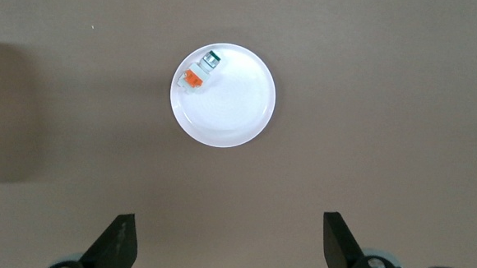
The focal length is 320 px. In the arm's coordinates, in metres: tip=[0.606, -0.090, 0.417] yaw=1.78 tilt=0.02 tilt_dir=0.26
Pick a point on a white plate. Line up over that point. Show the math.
White plate: pixel (229, 109)
Going straight down, the gripper lands at: (242, 105)
Gap right in the picture ≈ -0.023 m
Gap up in the picture ≈ -0.008 m
Picture right, in the arm's axes = (cos(yaw), sin(yaw)) = (cos(1.78), sin(1.78)) = (-0.208, 0.978)
Picture up, in the arm's axes = (-sin(yaw), cos(yaw)) = (-0.978, -0.208)
Move = gap right × picture right + gap up × picture up = -0.023 × (-0.208, 0.978) + (-0.008) × (-0.978, -0.208) = (0.013, -0.021) m
Goal = tip + move = (0.606, -0.090) + (0.013, -0.021) = (0.619, -0.111) m
Distance to move = √(0.013² + (-0.021)²) = 0.025 m
Lined up to begin with (within 0.02 m)? 0.025 ≥ 0.02, so no
